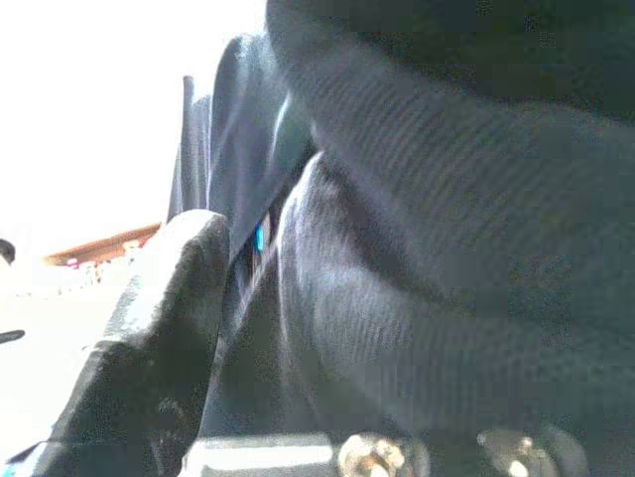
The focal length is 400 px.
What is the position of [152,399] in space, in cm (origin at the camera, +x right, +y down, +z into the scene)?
(-2.3, 2.5, 5.7)

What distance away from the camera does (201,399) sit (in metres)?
0.068

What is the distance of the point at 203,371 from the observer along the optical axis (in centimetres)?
6.9

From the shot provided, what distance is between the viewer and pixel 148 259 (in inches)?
2.72

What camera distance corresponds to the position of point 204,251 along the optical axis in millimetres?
79

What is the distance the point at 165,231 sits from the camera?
81 mm

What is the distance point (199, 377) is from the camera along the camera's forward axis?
68mm

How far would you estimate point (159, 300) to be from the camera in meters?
0.061

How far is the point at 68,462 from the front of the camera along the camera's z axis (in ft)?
0.164

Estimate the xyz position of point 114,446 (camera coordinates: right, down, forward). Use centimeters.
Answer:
(-2.6, 2.9, 5.2)

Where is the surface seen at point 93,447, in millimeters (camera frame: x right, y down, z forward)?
(-28, 28, 51)

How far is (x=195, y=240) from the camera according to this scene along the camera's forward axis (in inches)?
3.04
